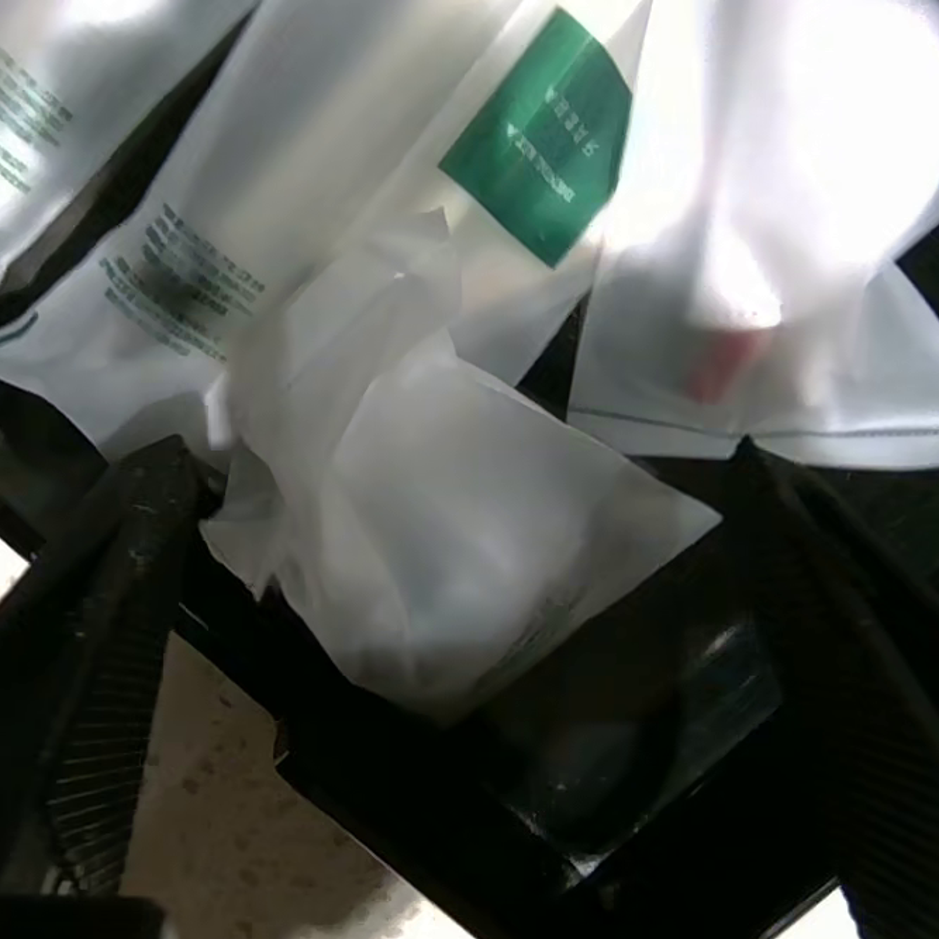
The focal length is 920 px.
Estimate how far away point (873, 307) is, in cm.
14.2
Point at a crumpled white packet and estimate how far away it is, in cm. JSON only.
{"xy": [459, 562], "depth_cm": 13.3}
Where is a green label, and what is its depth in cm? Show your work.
Pixel: (544, 134)
Endpoints: (495, 219), (614, 61)
Size in the image = sqrt((614 - 495)^2 + (219 - 61)^2) = 198 px
Physical size ≈ 2.9 cm
Depth = focal length * physical size / size in the image = 920 * 2.9 / 198 = 13.5 cm
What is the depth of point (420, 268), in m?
0.139
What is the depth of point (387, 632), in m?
0.137
